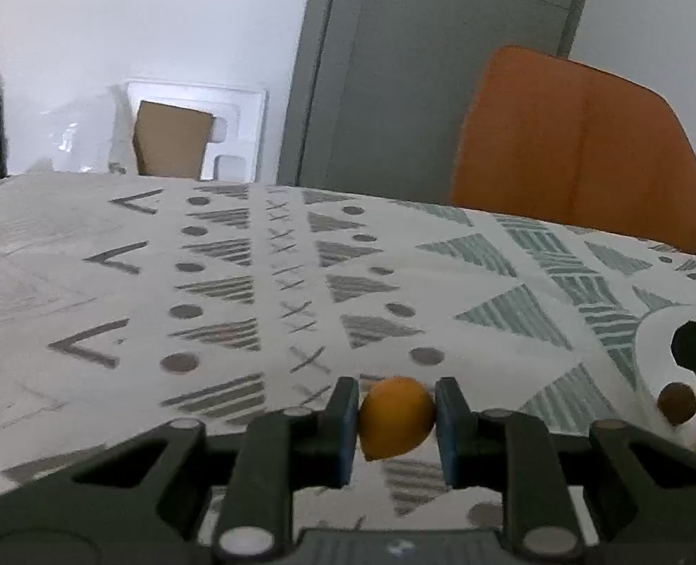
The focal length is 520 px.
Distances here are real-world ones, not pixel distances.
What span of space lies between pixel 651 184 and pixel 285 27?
3.833ft

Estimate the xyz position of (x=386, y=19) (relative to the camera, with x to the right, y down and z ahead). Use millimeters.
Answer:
(105, -807, 1448)

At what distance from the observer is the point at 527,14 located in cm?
146.7

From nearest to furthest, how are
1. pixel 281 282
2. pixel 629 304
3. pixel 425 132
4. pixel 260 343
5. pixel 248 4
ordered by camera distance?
pixel 260 343, pixel 281 282, pixel 629 304, pixel 248 4, pixel 425 132

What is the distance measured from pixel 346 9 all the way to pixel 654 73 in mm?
920

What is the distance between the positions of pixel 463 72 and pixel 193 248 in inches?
57.69

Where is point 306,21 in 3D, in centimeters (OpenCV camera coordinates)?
(-14.0, -78.4, 142.6)

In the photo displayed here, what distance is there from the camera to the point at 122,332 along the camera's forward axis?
25.7 cm

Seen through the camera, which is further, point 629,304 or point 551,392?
point 629,304

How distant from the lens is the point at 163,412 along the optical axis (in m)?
0.218

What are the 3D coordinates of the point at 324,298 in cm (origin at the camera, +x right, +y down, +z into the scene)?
(-1.4, 1.0, 31.4)

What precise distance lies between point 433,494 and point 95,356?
17.4 centimetres

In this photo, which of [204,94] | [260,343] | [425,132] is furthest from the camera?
[425,132]

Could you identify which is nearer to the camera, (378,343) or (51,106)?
(378,343)

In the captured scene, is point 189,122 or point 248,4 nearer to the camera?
point 248,4

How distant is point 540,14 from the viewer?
1.468m

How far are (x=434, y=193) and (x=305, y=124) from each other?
0.510 metres

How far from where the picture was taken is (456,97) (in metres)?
1.605

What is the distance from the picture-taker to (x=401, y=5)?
1425 millimetres

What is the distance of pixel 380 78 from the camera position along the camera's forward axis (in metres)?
1.551

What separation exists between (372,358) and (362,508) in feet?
0.293

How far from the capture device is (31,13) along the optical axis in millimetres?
1276

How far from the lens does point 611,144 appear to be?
2.407 feet
